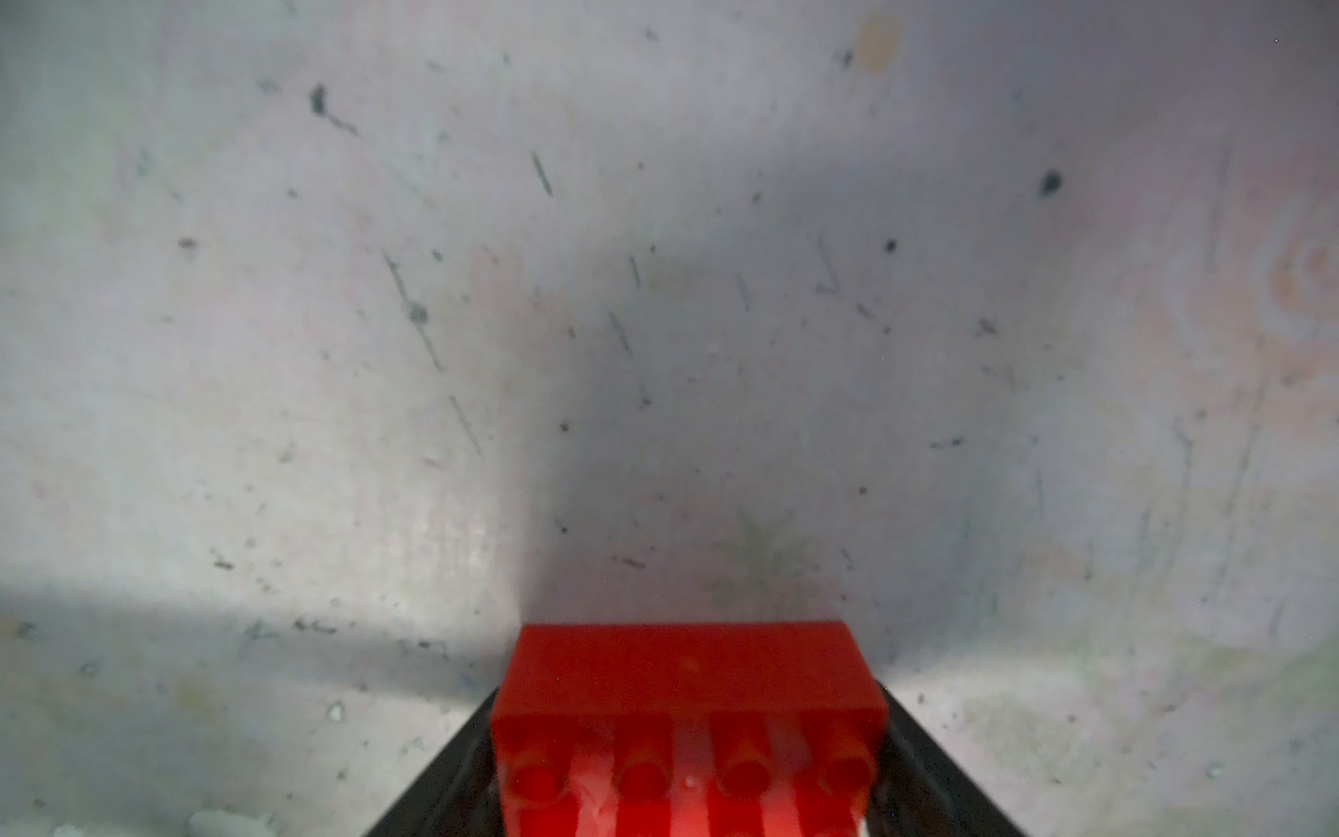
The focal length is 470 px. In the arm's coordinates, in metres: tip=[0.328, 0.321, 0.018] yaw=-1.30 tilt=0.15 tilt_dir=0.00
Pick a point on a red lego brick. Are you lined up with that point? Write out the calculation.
Red lego brick: pixel (688, 681)
Spot straight below the gripper: (678, 702)
Error right in the image: about 0.002 m
Error up in the image: about 0.017 m
Image right, in the arm's axes = (cos(yaw), sin(yaw)) = (cos(-1.30), sin(-1.30)) = (0.267, -0.964)
Image up, in the arm's axes = (-sin(yaw), cos(yaw)) = (0.964, 0.267)
Move = error right * image right + error up * image up = 0.002 * (0.267, -0.964) + 0.017 * (0.964, 0.267) = (0.017, 0.003) m
Target = tip + move = (0.328, 0.321) + (0.017, 0.003) = (0.345, 0.324) m
Length of the move = sqrt(0.017^2 + 0.003^2) = 0.017 m
Lined up (within 0.02 m)? 0.017 < 0.02, so yes
